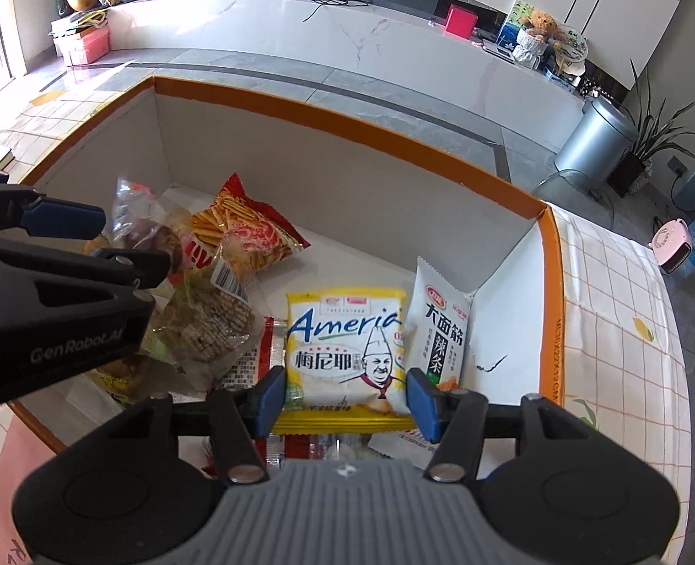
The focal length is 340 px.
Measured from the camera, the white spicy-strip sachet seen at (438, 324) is 0.22 meters away.
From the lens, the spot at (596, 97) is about 1.04 meters away.
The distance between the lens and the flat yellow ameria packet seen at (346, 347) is 0.14 meters.
